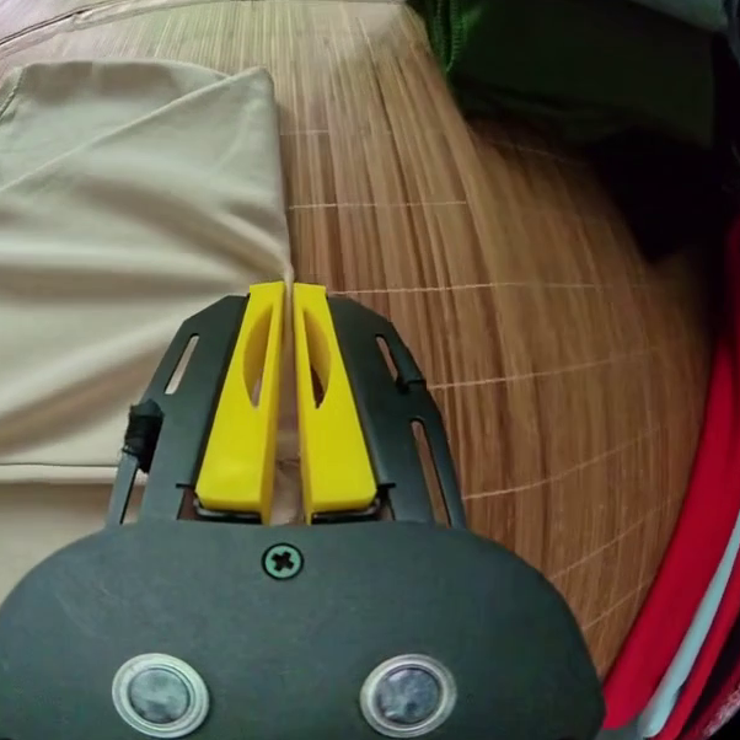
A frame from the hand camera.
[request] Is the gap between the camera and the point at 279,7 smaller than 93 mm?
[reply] no
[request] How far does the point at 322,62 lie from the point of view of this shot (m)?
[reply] 0.228 m
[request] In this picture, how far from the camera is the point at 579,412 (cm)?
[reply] 24.2 cm
